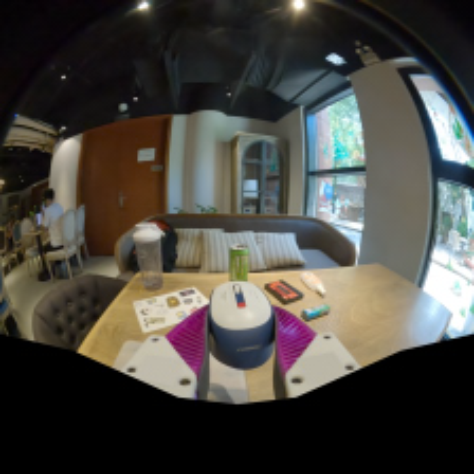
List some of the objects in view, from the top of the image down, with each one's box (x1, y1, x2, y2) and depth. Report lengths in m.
1. glass door cabinet: [231, 133, 288, 214], 2.597 m
2. gray sofa: [114, 214, 355, 279], 1.535 m
3. black backpack: [129, 220, 178, 273], 1.403 m
4. striped pillow: [176, 229, 222, 269], 1.474 m
5. striped pillow: [201, 231, 267, 273], 1.347 m
6. striped pillow: [256, 233, 305, 269], 1.396 m
7. green can: [229, 243, 250, 281], 0.537 m
8. white plastic object: [300, 271, 326, 296], 0.617 m
9. black and red box: [265, 279, 305, 305], 0.556 m
10. white sticker sheet: [133, 288, 209, 332], 0.434 m
11. blue battery: [303, 305, 330, 322], 0.423 m
12. white plastic object: [286, 332, 360, 398], 0.071 m
13. white plastic object: [121, 334, 197, 400], 0.068 m

